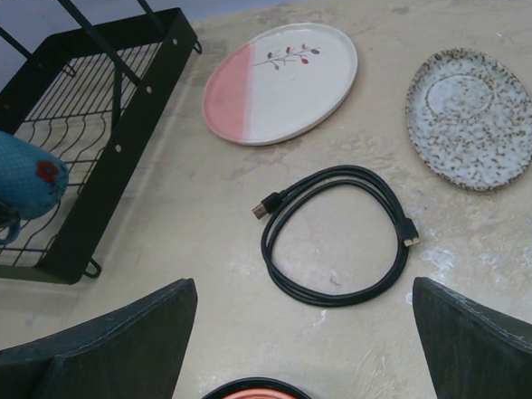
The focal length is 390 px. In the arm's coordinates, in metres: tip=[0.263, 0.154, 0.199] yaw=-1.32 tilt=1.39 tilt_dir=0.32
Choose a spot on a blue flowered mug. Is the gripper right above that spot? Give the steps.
Blue flowered mug: at (16, 172)
Where the gripper would land: (385, 378)
Offset right in the picture ≈ -0.331 m
Offset up in the picture ≈ 0.194 m
Picture right, in the arm's axes = (cos(yaw), sin(yaw)) = (cos(-1.32), sin(-1.32)) = (0.248, -0.969)
Picture up, in the arm's axes = (-sin(yaw), cos(yaw)) = (0.969, 0.248)
Move = offset right × picture right + offset up × picture up = -0.331 × (0.248, -0.969) + 0.194 × (0.969, 0.248) = (0.106, 0.369) m
Goal = tip + move = (0.263, 0.154) + (0.106, 0.369) = (0.369, 0.523) m
Distance to move = √(0.106² + 0.369²) = 0.384 m
Lined up (within 0.02 m)? 0.384 ≥ 0.02, so no
